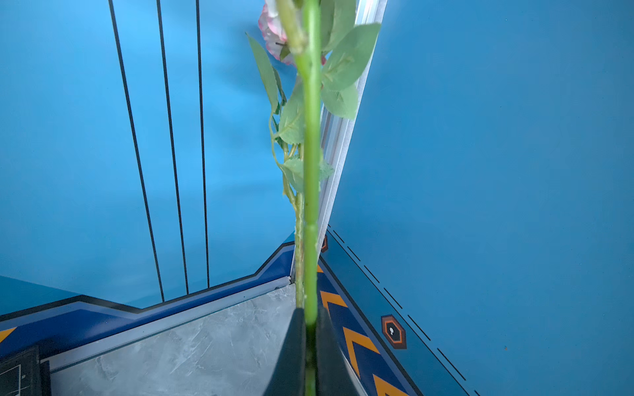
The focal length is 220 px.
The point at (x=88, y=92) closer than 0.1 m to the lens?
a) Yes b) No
b
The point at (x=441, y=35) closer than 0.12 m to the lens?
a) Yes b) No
b
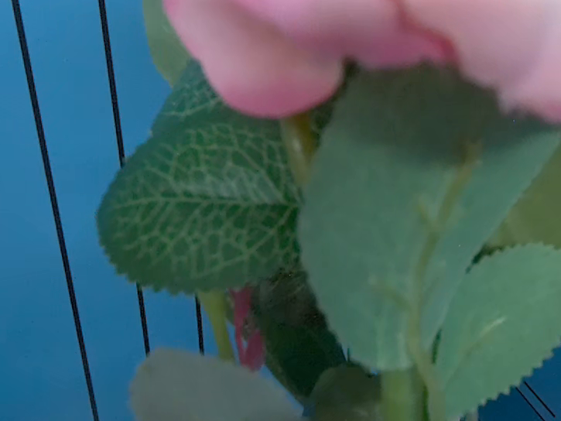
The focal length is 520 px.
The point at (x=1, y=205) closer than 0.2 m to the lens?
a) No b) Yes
a
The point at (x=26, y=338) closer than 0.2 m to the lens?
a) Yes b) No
b
